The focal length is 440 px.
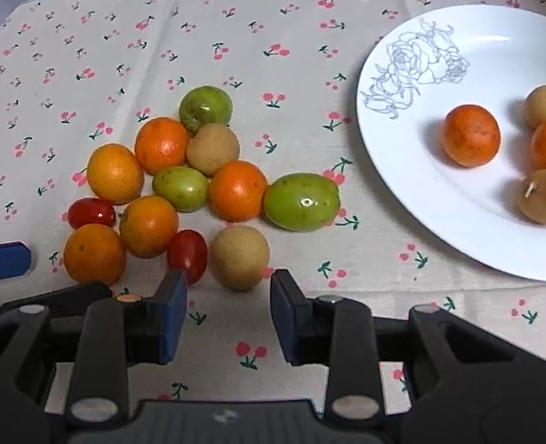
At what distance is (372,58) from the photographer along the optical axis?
0.253 metres

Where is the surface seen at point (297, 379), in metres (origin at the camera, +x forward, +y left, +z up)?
(0.184, -0.012, -0.068)

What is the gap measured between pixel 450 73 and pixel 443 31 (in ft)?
0.116

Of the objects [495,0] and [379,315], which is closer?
[379,315]

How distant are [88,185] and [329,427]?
0.779ft

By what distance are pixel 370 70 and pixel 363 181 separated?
71mm

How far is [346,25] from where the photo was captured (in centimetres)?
29.4

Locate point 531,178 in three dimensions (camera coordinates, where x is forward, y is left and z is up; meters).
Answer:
(0.187, -0.125, 0.017)

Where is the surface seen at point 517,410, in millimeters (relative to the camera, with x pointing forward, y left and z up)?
(56, -37, -29)

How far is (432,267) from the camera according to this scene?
0.199m

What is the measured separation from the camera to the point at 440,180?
21.1cm

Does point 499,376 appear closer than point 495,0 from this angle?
Yes

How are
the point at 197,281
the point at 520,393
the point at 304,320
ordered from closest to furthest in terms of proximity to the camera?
the point at 520,393, the point at 304,320, the point at 197,281

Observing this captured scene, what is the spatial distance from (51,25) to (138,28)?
0.379ft

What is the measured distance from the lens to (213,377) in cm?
19.0

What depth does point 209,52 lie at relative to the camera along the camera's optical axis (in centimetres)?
30.2

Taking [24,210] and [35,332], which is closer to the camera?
[35,332]

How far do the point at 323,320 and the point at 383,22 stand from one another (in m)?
0.260

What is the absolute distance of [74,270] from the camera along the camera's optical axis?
20.8 centimetres

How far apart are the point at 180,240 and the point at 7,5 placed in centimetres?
62.7

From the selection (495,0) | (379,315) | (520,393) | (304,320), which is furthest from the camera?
(495,0)

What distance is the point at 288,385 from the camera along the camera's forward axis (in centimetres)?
18.3

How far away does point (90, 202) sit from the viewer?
231mm
